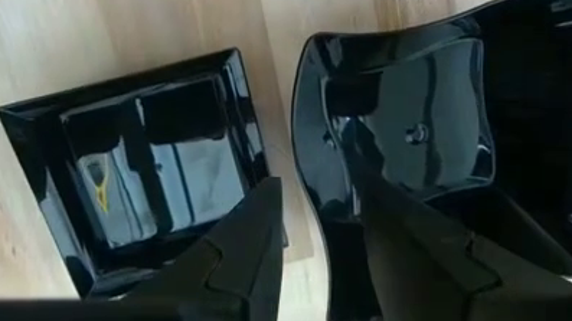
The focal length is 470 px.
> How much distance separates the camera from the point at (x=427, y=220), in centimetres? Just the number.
8.6
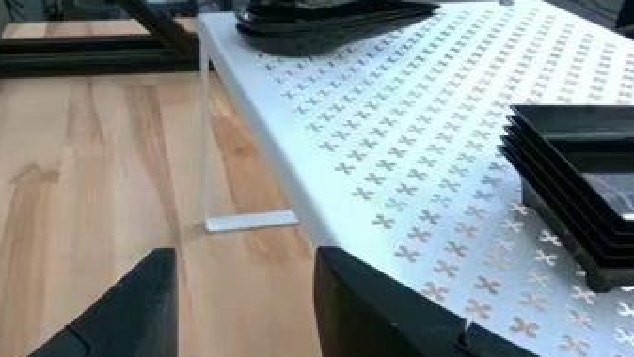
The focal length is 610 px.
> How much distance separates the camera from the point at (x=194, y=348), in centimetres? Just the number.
33.4
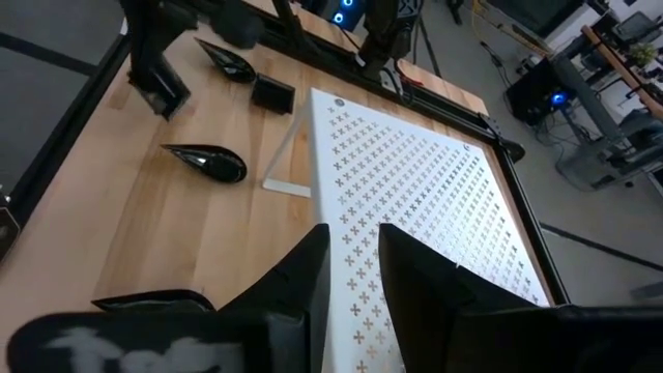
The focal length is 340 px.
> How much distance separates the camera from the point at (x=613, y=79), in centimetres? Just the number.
323.0
